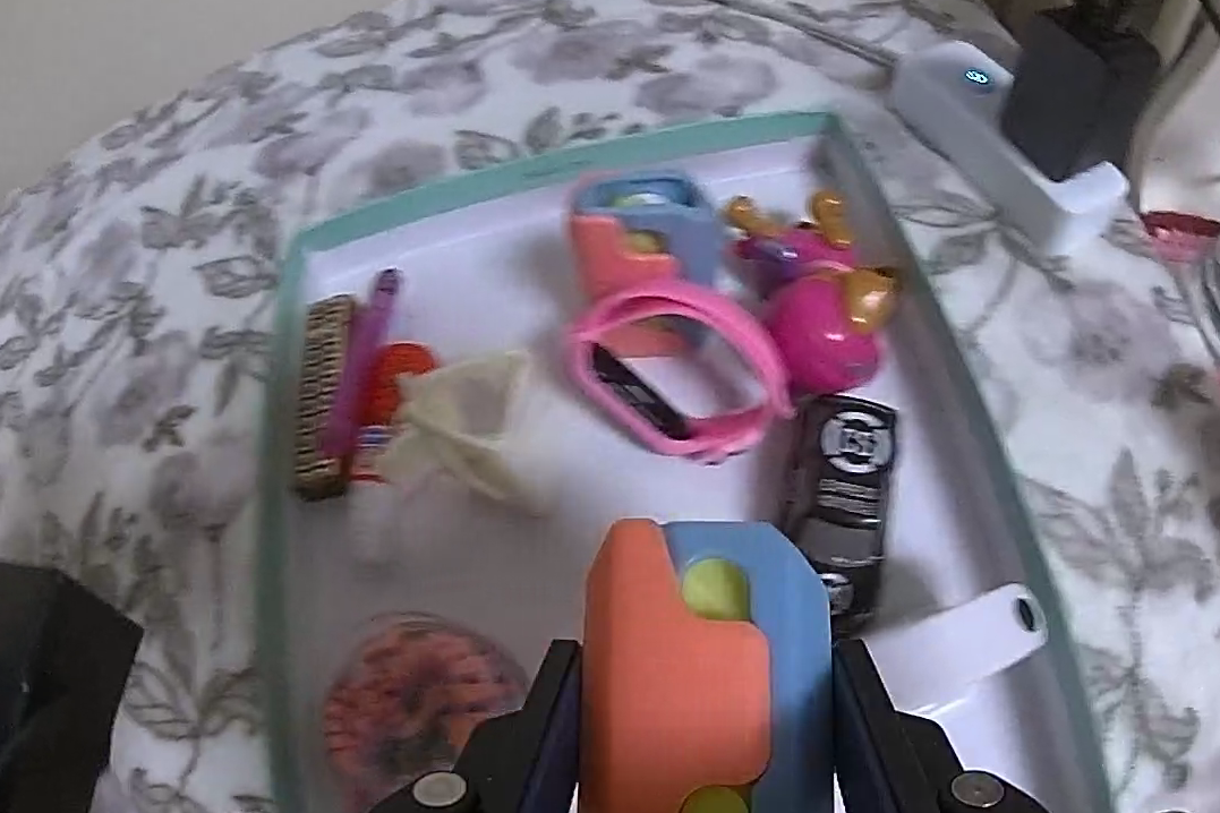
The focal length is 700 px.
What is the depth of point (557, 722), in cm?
9.7
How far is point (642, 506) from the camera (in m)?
0.220
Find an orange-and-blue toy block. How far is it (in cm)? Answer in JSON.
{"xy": [705, 732], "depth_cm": 10.1}
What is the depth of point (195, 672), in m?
0.204
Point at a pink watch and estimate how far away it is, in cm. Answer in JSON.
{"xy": [676, 369], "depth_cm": 23.9}
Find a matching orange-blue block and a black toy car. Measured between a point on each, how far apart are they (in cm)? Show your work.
Matching orange-blue block: pixel (642, 233), depth ~ 18.8 cm
Black toy car: pixel (841, 494), depth ~ 19.0 cm
Difference in the image plane ~ 9.1 cm
Depth difference = 19.0 - 18.8 = 0.2 cm
Straight-line distance = sqrt(difference in the image plane**2 + depth difference**2) = sqrt(9.1**2 + 0.2**2) = 9.1 cm
